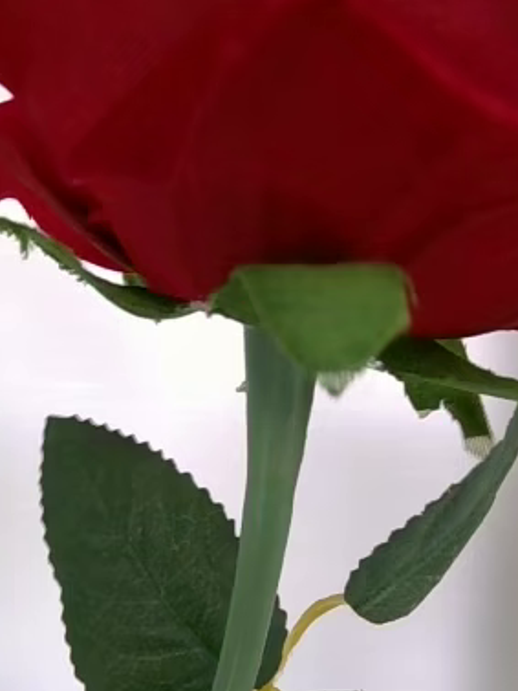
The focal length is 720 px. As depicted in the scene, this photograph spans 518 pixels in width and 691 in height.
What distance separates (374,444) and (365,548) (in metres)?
0.036

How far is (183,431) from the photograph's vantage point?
9.36 inches

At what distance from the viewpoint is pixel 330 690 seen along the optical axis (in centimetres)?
24.6

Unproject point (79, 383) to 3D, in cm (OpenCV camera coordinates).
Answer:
(-5.9, 1.3, 23.2)

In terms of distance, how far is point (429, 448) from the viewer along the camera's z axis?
0.831 ft

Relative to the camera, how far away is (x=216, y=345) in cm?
24.1

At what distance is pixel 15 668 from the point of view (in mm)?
224

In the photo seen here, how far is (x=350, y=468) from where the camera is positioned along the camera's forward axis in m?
0.248

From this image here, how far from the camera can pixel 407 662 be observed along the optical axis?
24.8 cm

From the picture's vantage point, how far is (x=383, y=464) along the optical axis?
0.250 m

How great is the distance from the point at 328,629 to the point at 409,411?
79 mm

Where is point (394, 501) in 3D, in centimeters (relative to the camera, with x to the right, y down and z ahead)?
(4.6, 5.4, 25.0)

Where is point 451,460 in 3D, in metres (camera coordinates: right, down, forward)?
(0.066, 0.040, 0.255)

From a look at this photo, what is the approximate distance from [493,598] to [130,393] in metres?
0.145

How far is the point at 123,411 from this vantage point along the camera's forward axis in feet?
0.769
